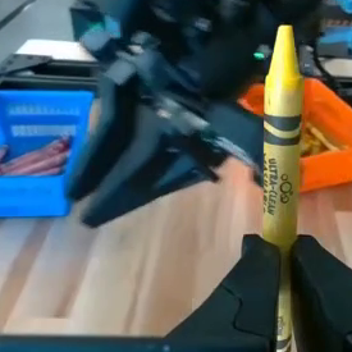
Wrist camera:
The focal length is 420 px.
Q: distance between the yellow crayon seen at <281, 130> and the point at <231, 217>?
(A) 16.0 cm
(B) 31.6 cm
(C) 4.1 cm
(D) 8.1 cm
(B)

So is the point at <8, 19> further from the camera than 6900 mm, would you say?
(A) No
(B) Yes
(A)

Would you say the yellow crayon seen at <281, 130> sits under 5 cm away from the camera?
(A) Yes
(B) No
(B)

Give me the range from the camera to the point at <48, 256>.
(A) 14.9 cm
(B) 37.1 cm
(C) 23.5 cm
(B)

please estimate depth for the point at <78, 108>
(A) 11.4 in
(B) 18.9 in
(B)

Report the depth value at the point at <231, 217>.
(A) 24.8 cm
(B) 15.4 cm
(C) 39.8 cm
(C)

